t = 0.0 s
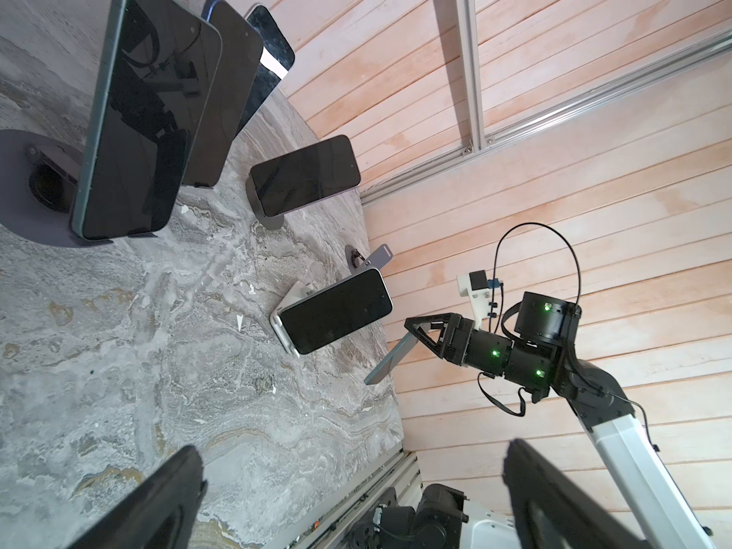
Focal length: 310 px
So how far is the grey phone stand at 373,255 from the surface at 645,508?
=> 56.5 cm
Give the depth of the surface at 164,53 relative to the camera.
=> 17.7 cm
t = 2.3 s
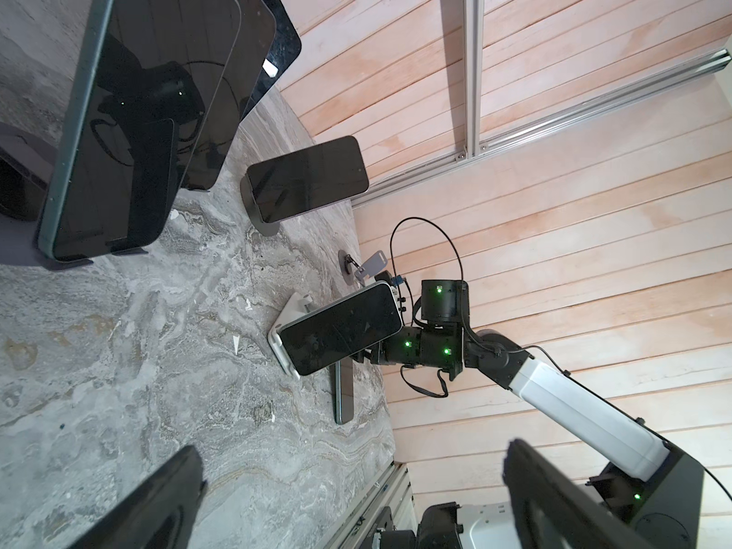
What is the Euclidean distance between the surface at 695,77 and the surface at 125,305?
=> 121.7 cm
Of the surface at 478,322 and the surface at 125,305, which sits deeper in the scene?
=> the surface at 478,322
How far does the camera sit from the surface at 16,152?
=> 16.3 cm
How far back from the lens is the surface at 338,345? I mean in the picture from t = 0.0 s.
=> 57.7 cm
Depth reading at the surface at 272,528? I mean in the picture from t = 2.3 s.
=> 29.7 cm
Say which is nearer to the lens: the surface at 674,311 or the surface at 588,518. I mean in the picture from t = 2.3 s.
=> the surface at 588,518
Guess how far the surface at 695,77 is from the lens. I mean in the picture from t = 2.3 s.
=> 79.4 cm
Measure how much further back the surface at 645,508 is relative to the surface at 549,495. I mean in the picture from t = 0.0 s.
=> 31.8 cm
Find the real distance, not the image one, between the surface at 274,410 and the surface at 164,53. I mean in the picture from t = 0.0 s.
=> 34.0 cm
